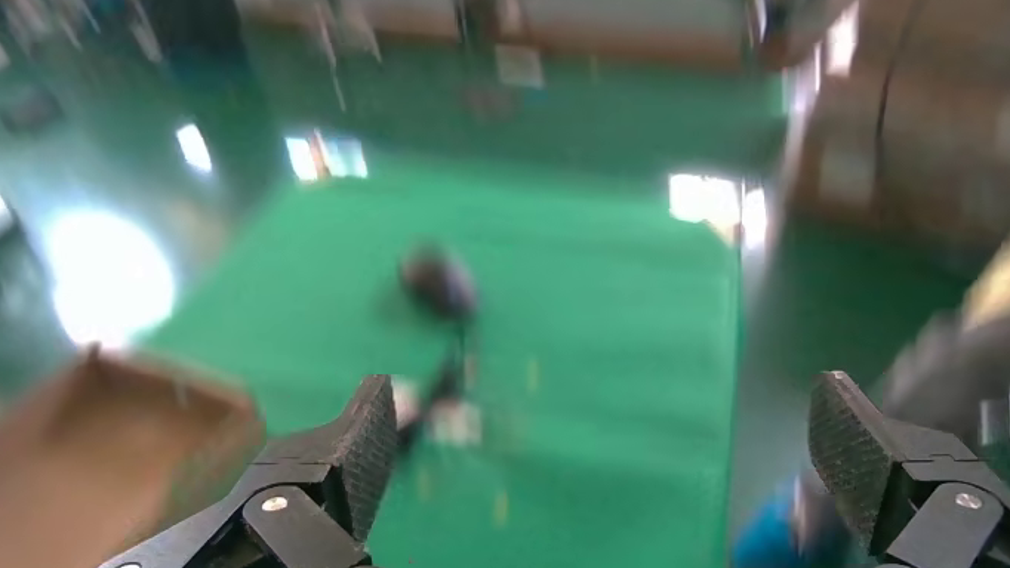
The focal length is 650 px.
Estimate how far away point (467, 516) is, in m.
0.512
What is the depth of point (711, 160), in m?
2.413
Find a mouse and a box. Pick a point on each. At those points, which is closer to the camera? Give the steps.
Mouse: at (439, 283), depth ≈ 65.9 cm
Box: at (125, 443), depth ≈ 54.0 cm
Compare the depths: 54.0 < 65.9
Answer: box
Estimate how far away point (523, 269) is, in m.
0.720
